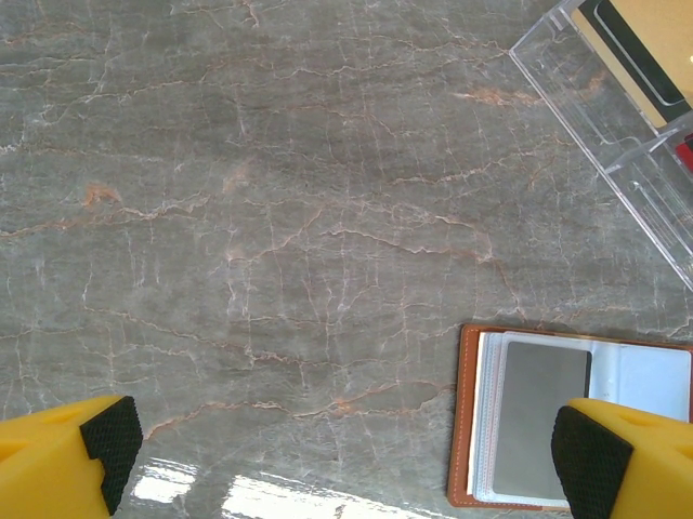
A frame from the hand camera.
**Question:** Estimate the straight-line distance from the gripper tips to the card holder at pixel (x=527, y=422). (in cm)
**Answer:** 19.2 cm

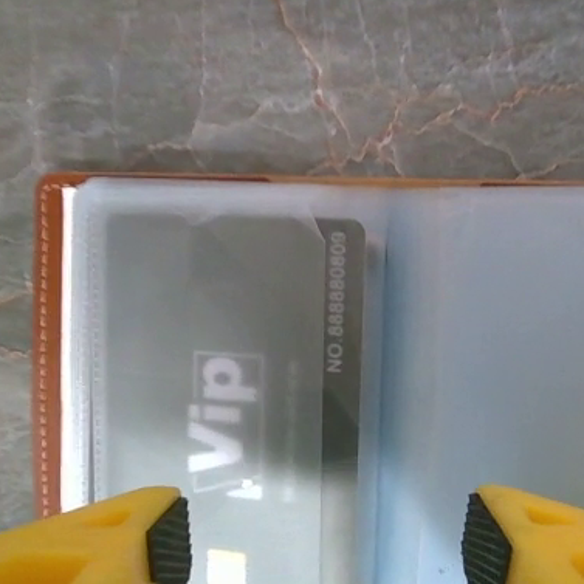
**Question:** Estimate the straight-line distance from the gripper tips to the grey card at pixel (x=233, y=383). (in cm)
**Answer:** 3.7 cm

